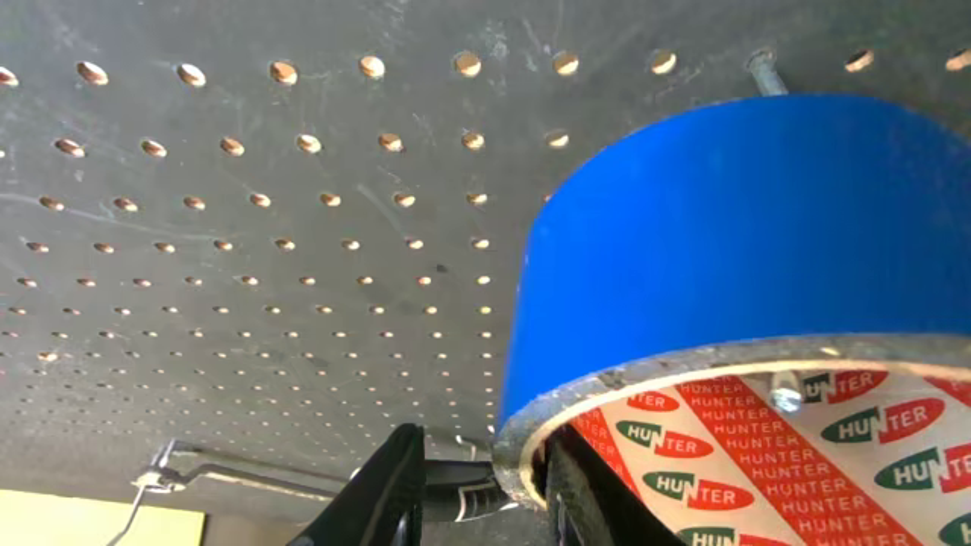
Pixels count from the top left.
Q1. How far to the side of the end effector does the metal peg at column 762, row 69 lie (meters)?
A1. Right by 0.050 meters.

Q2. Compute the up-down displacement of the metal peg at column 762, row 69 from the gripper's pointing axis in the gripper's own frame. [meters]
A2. Up by 0.065 meters.

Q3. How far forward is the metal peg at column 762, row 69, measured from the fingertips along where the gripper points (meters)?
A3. 0.025 meters.

